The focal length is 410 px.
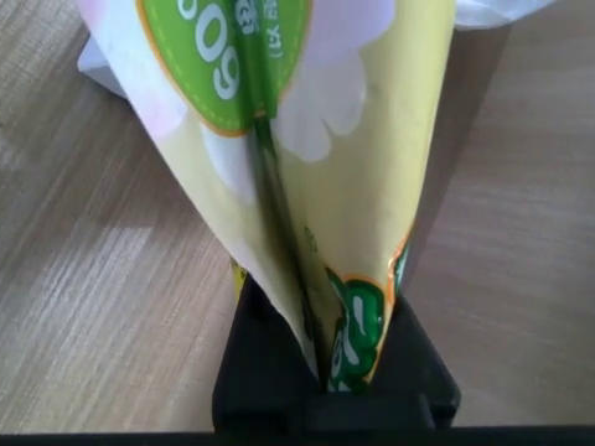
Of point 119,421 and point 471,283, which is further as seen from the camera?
point 471,283

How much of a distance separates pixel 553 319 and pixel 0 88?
0.371 meters

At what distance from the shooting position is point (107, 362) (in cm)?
23.0

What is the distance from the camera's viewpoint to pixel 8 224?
7.21 inches

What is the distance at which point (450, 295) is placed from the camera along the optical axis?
362 mm

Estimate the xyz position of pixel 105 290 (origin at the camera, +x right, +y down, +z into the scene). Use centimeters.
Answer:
(-10.8, 3.8, 22.2)

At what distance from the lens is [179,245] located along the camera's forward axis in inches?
9.72

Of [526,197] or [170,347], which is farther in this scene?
[526,197]

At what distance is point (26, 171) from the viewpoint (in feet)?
0.604

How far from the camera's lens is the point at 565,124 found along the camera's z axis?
36.2cm

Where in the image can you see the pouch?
[294,148]

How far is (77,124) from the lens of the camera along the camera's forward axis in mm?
195

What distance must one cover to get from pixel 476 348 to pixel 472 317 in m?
0.025

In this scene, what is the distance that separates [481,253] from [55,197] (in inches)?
12.84

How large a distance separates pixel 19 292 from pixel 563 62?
46.3 cm

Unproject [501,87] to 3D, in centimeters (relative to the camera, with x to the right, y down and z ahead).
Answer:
(19.9, -13.4, 41.2)

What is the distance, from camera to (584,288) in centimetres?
30.6

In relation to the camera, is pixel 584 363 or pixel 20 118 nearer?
pixel 20 118
